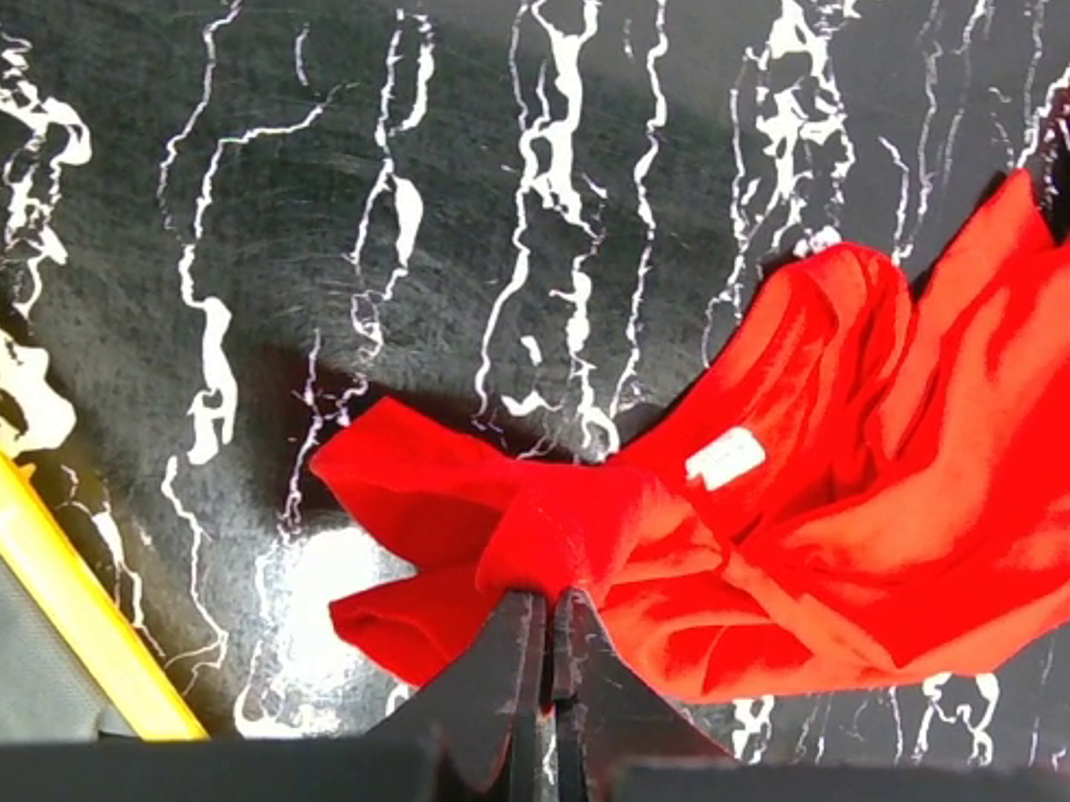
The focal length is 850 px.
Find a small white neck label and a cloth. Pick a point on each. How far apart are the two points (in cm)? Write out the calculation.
Small white neck label: pixel (737, 452), depth ~ 33.8 cm
Cloth: pixel (964, 436), depth ~ 38.7 cm
Gap across the image ~ 11.5 cm
Depth gap = 38.7 - 33.8 = 4.9 cm
Distance = sqrt(gap across the image**2 + depth gap**2) = sqrt(11.5**2 + 4.9**2) = 12.5 cm
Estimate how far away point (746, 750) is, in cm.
40.9
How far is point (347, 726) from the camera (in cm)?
31.6
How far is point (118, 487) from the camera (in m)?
0.264
